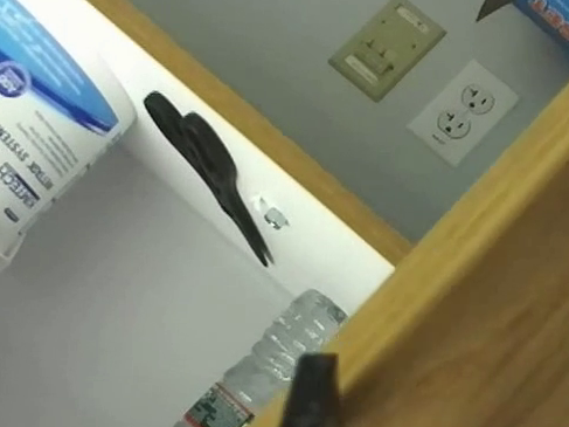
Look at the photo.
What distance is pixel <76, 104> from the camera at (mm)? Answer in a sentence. The z-distance from the camera to pixel <76, 104> is 638 mm.
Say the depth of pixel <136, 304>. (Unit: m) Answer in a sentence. The distance between the lens and pixel <136, 304> is 0.802 m.
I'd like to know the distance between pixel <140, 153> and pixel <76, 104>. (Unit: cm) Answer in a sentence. Between pixel <140, 153> and pixel <76, 104>, the distance is 16.8 cm.
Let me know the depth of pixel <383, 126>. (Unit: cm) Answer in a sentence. Looking through the camera, pixel <383, 126> is about 89.8 cm away.
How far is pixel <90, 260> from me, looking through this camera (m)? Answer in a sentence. Seen from the camera, pixel <90, 260> lies at a depth of 0.819 m.
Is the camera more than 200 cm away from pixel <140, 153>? no
